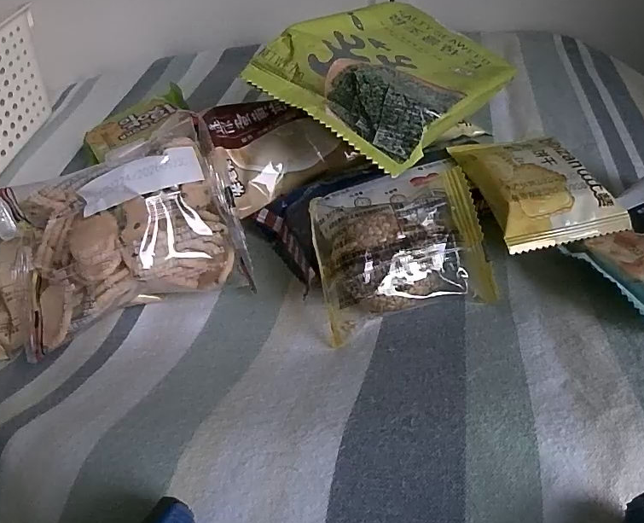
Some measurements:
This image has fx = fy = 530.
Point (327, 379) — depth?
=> 161mm
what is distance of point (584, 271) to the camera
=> 200mm
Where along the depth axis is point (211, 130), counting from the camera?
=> 252mm
